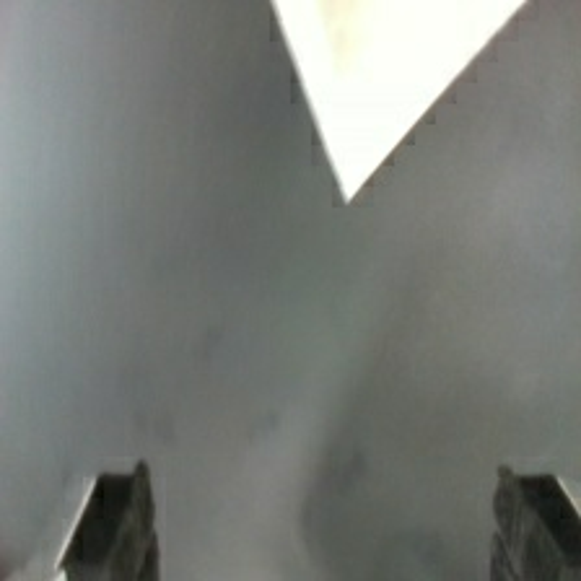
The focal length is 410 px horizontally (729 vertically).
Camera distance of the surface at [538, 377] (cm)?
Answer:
17cm
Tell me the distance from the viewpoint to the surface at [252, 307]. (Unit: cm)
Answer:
15cm
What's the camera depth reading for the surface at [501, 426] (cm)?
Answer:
17cm
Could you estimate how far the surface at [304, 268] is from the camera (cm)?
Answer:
15cm
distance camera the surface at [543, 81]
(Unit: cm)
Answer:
14cm
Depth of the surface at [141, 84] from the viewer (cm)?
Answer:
13cm
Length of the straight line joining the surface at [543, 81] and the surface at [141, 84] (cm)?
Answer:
13cm
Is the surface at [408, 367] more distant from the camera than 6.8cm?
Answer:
Yes
